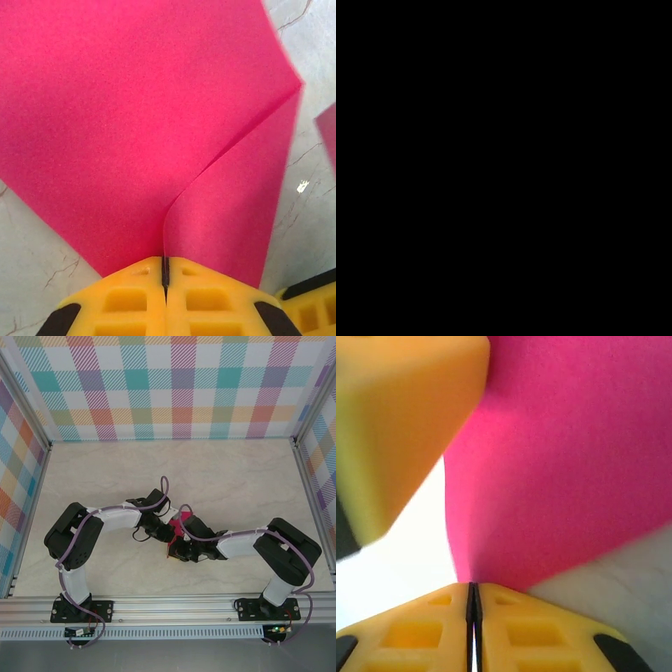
<question>Fingertips to the paper @ column 599, row 412, what's the distance? Round it.</question>
<answer>0.06 meters.</answer>
